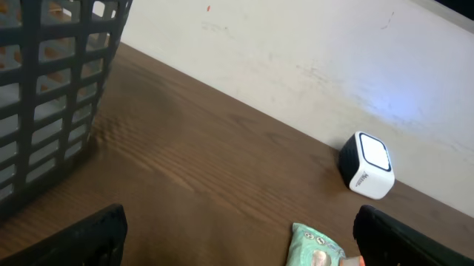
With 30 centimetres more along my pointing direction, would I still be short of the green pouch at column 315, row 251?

no

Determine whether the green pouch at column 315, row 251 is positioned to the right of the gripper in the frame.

yes

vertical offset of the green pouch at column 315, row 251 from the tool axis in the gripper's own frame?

17.9 centimetres down

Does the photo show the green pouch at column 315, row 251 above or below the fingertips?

below

